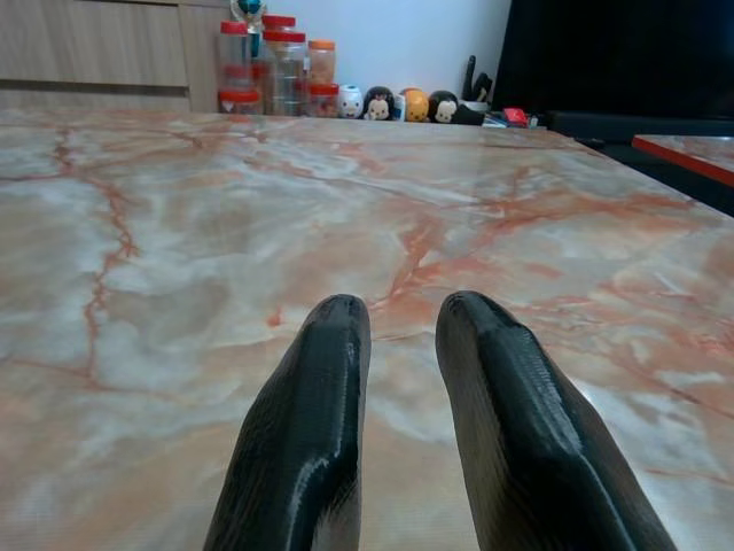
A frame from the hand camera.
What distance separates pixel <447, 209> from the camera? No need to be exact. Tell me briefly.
The depth of pixel <447, 209> is 0.44 meters.
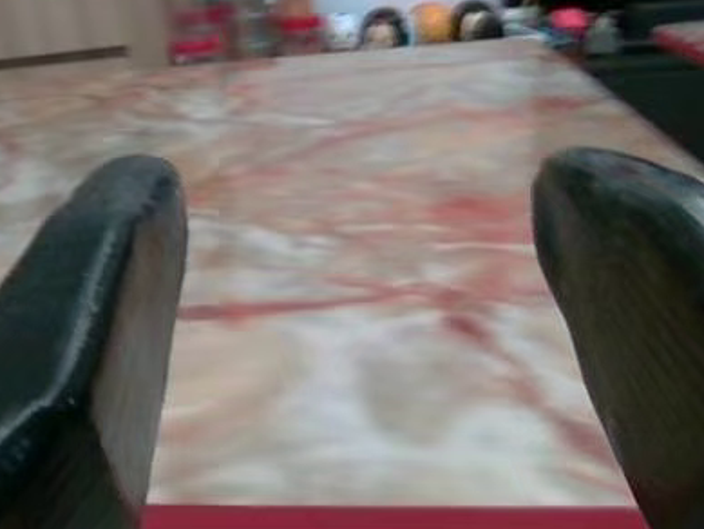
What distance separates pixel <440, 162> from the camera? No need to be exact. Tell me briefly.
The depth of pixel <440, 162> is 0.59 meters.
